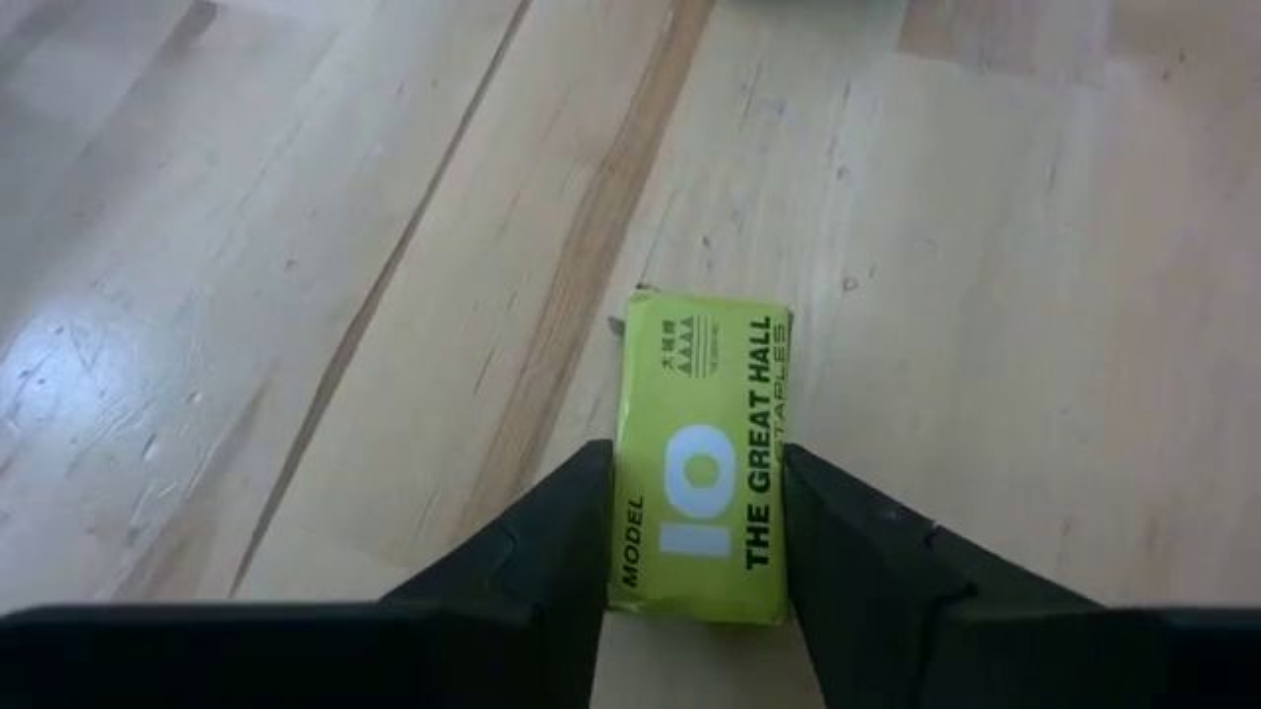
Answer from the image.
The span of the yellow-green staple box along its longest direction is 5 centimeters.
